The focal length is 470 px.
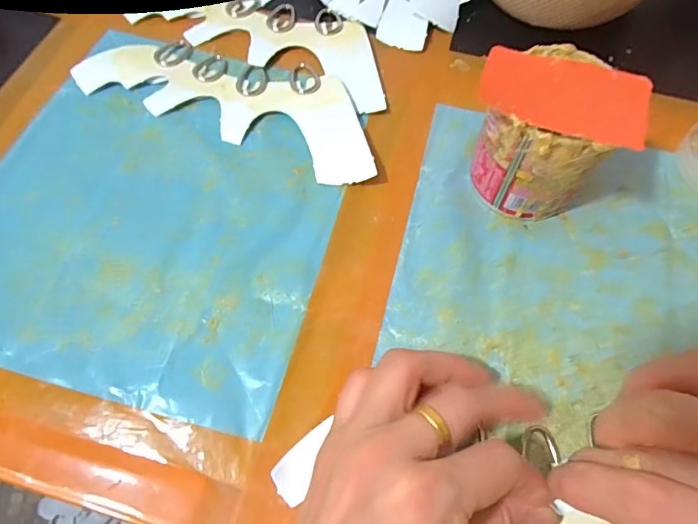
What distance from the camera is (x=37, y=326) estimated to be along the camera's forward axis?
0.846 feet

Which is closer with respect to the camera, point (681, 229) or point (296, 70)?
point (681, 229)

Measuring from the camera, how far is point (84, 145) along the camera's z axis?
313mm

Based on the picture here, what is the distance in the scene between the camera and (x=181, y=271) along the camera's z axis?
27.1cm

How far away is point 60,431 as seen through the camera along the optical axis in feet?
0.77

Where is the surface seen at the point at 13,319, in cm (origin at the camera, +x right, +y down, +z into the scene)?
(-18.5, 3.2, 25.9)

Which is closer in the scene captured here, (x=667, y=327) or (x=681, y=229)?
(x=667, y=327)

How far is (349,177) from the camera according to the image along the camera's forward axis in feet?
0.96

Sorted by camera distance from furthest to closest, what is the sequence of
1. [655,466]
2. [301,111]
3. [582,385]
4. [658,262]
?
[301,111]
[658,262]
[582,385]
[655,466]

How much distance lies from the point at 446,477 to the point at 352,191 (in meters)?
0.18

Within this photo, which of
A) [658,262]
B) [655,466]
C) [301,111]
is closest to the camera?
[655,466]

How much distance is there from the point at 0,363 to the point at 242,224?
0.478ft

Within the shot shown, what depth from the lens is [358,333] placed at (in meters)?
0.25

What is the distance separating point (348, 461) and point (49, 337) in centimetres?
18.0

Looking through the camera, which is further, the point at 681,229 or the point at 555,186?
the point at 681,229

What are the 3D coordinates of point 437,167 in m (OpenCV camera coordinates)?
(0.057, -0.061, 0.303)

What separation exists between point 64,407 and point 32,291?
72 mm

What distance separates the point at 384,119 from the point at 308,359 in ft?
0.56

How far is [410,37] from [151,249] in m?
0.24

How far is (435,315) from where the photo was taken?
25.8cm

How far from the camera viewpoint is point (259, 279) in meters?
0.27

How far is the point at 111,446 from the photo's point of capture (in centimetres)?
23.1

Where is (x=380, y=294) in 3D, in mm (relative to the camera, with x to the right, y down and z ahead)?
(18, 18, 265)
